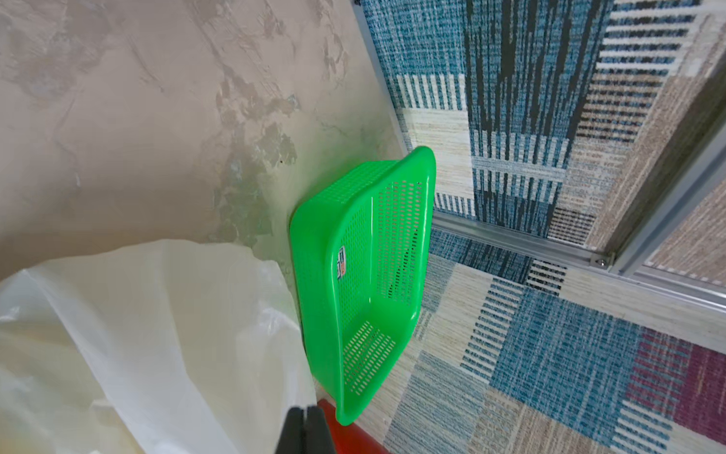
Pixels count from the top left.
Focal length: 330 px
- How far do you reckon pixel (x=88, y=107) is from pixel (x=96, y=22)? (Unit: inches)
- 2.0in
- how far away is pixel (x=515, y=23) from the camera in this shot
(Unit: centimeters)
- Depth: 41.6cm.
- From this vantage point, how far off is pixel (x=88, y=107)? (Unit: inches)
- That's 7.8in.
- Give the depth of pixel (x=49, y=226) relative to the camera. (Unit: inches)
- About 7.5in from the camera.
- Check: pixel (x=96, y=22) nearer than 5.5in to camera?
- no
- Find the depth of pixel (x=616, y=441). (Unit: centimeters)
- The camera is 62.1cm from pixel (x=616, y=441).
